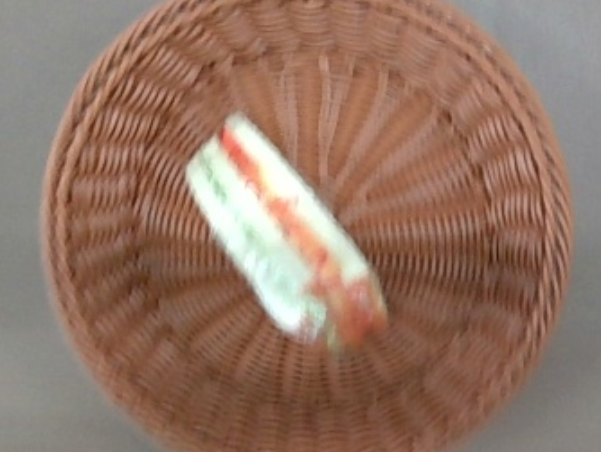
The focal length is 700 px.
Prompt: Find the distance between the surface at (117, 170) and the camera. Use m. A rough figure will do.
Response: 0.43 m

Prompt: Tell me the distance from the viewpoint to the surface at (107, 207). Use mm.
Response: 425 mm

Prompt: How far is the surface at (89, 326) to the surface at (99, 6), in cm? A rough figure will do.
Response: 19 cm

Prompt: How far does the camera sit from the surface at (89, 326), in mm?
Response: 410 mm

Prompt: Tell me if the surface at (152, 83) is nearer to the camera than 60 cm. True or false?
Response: true

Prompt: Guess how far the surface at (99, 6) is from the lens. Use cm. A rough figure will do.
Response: 44 cm

